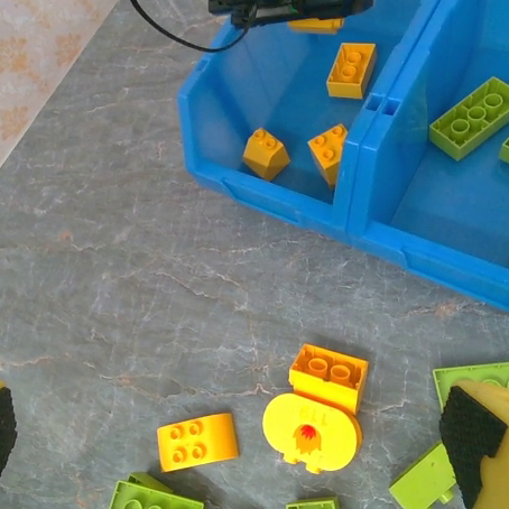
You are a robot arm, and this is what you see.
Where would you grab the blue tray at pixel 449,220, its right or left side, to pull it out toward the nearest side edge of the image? right
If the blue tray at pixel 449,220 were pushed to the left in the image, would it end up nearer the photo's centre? yes
